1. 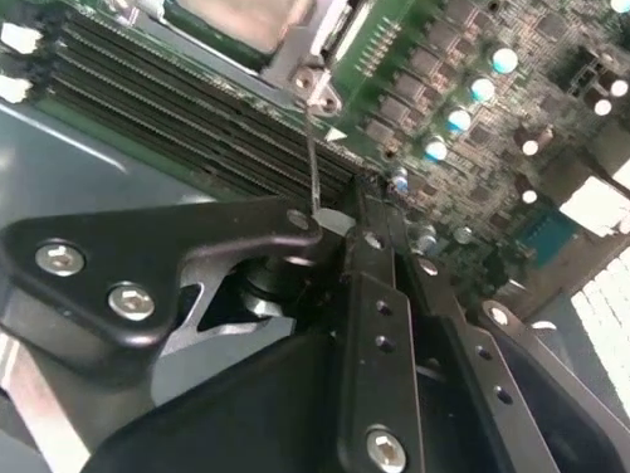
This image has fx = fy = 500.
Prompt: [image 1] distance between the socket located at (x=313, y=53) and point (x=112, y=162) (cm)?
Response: Around 9.5 centimetres

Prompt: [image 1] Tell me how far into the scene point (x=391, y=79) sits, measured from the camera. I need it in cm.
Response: Around 18.7 centimetres

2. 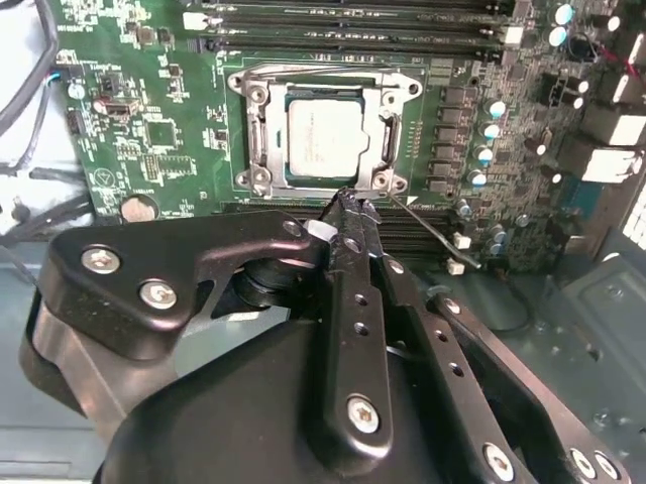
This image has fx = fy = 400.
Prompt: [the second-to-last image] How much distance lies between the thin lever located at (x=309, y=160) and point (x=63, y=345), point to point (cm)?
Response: Around 15.2 centimetres

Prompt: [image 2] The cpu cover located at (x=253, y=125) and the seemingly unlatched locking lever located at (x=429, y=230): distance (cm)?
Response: Around 12.1 centimetres

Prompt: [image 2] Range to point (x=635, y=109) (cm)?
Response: Around 19.6 centimetres

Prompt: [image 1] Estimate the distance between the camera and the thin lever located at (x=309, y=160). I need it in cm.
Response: Around 20.8 centimetres

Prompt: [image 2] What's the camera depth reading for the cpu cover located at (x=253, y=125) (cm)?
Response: Around 21.7 centimetres

